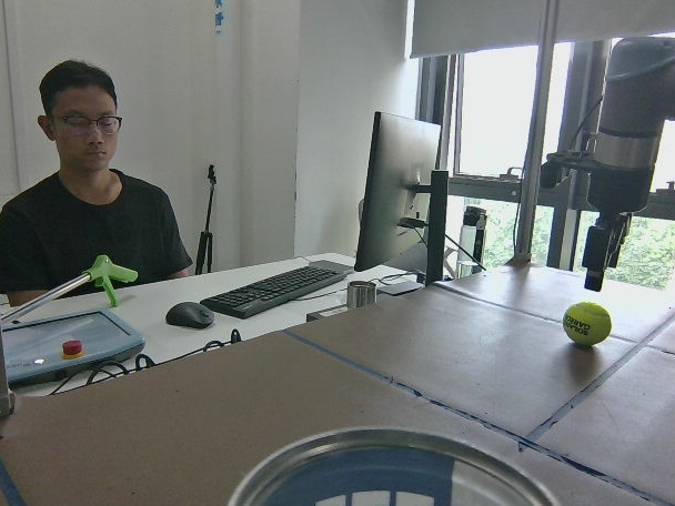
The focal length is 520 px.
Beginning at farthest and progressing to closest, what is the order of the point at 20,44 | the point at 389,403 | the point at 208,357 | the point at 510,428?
1. the point at 20,44
2. the point at 208,357
3. the point at 389,403
4. the point at 510,428

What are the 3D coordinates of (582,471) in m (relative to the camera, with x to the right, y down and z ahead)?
(0.231, 0.206, 0.485)

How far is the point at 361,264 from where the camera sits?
107.0 centimetres

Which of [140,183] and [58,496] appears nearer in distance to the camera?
[58,496]

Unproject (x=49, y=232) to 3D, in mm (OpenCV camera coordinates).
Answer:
(-667, -48, 1195)

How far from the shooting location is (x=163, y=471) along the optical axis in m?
0.455

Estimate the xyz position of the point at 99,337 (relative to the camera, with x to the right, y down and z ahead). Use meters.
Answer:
(-0.422, 0.151, 0.912)

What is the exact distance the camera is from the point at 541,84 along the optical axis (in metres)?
1.324

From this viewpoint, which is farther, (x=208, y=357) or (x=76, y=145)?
(x=76, y=145)

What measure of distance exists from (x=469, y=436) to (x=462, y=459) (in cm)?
4.4

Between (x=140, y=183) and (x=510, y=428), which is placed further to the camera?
(x=140, y=183)

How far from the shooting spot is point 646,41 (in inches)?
22.62

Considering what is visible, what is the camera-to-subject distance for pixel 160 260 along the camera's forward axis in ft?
4.516

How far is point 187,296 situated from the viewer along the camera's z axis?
3.998 ft

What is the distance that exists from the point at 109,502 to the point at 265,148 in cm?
216.9

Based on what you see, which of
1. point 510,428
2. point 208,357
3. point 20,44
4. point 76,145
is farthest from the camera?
point 20,44

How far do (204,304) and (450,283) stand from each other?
0.543 m

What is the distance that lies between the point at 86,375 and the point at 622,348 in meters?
0.828

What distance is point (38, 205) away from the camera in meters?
1.201

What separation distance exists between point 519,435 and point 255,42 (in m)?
2.277

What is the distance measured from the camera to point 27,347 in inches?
33.75

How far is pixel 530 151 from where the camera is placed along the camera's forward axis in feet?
4.450

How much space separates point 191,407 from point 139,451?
8.7cm
